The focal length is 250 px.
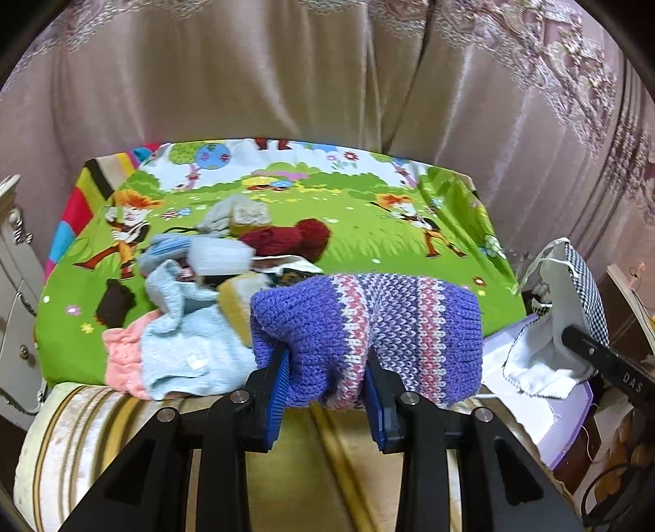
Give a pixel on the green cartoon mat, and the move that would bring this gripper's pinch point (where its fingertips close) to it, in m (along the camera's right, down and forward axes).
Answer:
(389, 246), offset (0.119, -0.100, 0.304)

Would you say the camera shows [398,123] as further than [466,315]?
Yes

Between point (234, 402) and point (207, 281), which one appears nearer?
point (234, 402)

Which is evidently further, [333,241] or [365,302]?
[333,241]

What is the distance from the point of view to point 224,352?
0.732 feet

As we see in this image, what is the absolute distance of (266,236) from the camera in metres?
0.295

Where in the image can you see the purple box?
(565,426)

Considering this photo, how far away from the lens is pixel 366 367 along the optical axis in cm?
10.0

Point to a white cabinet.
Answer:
(16, 287)

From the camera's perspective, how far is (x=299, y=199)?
20.14 inches

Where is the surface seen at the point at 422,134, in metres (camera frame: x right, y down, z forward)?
(0.304, -0.453, 0.628)

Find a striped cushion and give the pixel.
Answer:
(102, 430)

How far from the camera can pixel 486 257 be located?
456 millimetres

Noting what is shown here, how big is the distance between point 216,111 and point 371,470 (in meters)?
0.725

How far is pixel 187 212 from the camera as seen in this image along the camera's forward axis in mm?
422

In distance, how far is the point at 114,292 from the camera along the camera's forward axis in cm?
22.6

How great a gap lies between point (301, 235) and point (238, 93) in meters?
0.457

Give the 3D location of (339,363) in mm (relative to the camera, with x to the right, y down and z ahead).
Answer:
(7, 33, 100)

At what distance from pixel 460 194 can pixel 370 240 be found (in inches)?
11.97

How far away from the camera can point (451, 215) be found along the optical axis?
1.812ft

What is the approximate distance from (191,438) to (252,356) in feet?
0.543
